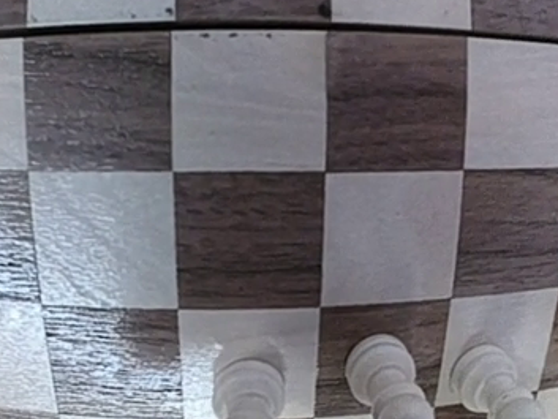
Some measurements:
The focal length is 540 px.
Operator: does the camera sit more than 200 mm from the spot at pixel (x=364, y=188)
Return a boolean.
Robot: False
Operator: Range to the spot at pixel (x=71, y=122)? Reply in plain English.
Robot: Estimated at 101 mm.
Operator: How far away from the viewer does the spot at pixel (x=413, y=272) sit? Reply in plain English.
Robot: It's roughly 115 mm from the lens.
